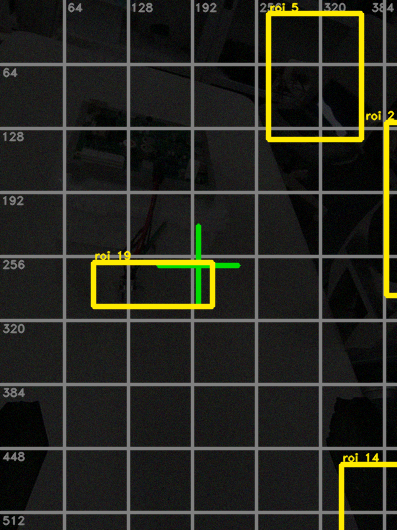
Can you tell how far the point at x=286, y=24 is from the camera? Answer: The camera is 2.771 m from the point at x=286, y=24.
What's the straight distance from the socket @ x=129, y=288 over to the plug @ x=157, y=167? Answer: ~0.151 m
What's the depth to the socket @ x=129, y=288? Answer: The socket @ x=129, y=288 sits about 0.392 m away.
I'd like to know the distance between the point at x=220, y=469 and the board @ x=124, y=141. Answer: Around 0.407 m.
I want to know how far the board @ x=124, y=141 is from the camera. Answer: I'd say 0.411 m.
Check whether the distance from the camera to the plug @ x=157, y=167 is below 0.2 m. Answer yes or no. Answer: no
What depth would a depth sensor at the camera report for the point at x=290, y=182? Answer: Close to 2.006 m.
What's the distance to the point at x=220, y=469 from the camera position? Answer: 0.358 m.
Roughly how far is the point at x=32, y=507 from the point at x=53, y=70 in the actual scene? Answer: About 0.906 m apart.
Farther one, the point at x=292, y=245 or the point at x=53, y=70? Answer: The farther one is the point at x=53, y=70.
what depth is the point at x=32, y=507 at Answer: I'd estimate 0.292 m.
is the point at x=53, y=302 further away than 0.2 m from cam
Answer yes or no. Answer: yes
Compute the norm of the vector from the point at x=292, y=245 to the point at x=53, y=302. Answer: Best guess: 0.457 m.
